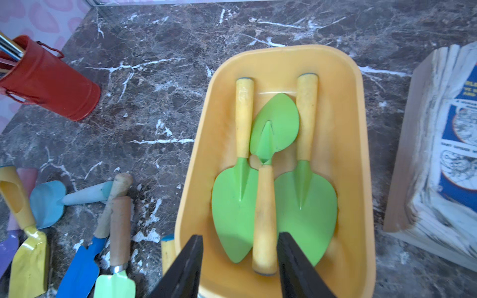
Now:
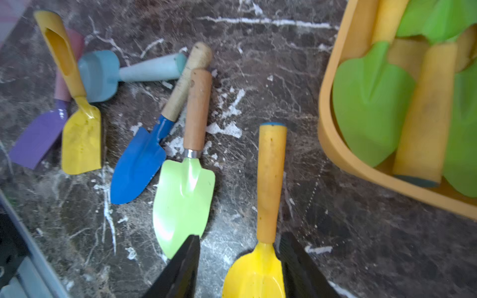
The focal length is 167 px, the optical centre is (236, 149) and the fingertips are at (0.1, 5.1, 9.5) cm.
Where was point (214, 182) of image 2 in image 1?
[135, 292]
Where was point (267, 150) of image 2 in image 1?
[165, 262]
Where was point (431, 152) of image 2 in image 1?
[263, 251]
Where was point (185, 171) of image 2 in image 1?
[113, 285]
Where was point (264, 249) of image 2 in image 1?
out of view
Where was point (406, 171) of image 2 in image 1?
[254, 266]
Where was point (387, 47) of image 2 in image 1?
[244, 160]
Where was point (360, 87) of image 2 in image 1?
[234, 189]
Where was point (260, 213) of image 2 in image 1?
out of view
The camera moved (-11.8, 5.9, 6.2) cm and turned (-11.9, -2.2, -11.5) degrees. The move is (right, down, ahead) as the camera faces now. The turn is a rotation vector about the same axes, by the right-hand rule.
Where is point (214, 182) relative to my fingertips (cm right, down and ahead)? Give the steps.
Same point in image 1: (135, 292)
Lens distortion: small
Corrected for the turn = (135, 292) rotated by (11.9, 2.2, 11.5) degrees = (136, 220)
Disparity in x = 136 - 214 = -78 px
Pixels from centre = 136 - 236 = -100 px
Depth = (focal length * move right - pixels from centre * move ahead) / disparity = (167 * (-11.8) - (-100) * 6.2) / (-78) = (-1970.6 - (-620)) / (-78) = -1350.6 / (-78) = 17.3 cm
Right of the camera ~ -2.3 cm
Down from the camera ~ 3.2 cm
Offset = (right, down, depth) - fingertips = (-2.3, 3.2, 17.3) - (0.1, 5.1, 9.5) = (-2.4, -1.9, 7.8) cm
Between the fingers? no
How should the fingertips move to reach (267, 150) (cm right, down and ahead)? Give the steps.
Same point in image 1: (165, 262)
Lens distortion: small
Corrected for the turn = (165, 262) rotated by (11.9, 2.2, 11.5) degrees = (163, 203)
Disparity in x = 163 - 267 = -104 px
Pixels from centre = 163 - 236 = -73 px
Depth = (focal length * move right - pixels from centre * move ahead) / disparity = (167 * (-11.8) - (-73) * 6.2) / (-104) = (-1970.6 - (-452.6)) / (-104) = -1518 / (-104) = 14.6 cm
Right of the camera = (x - centre x) * depth / focal length = (267 - 236) * 14.6 / 167 = 2.7 cm
Down from the camera = (y - centre y) * depth / focal length = (150 - 149) * 14.6 / 167 = 0.1 cm
Offset = (right, down, depth) - fingertips = (2.7, 0.1, 14.6) - (0.1, 5.1, 9.5) = (2.6, -5.0, 5.1) cm
Between the fingers? no
